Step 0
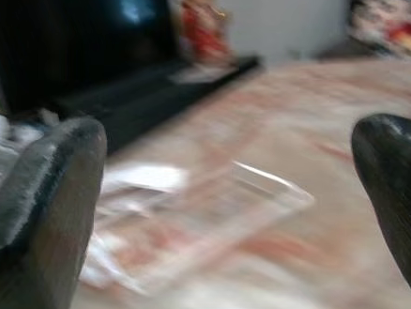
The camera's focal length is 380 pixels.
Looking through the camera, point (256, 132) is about 54.3 cm away.
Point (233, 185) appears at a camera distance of 40.1 cm.
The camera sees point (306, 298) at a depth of 25.2 cm.
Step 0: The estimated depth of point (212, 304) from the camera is 25.6 cm.
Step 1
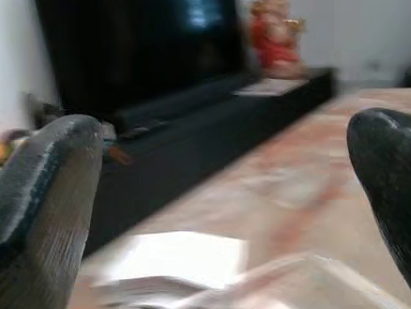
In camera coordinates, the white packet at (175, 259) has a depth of 31.2 cm.
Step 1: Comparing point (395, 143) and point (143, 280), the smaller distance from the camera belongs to point (395, 143).
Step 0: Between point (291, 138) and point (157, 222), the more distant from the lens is point (291, 138).
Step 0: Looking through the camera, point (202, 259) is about 29.8 cm away.
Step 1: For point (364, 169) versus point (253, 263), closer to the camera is point (364, 169).
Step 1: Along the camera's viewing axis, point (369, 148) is 9.2 cm out.
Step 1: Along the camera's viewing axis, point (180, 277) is 28.9 cm out.
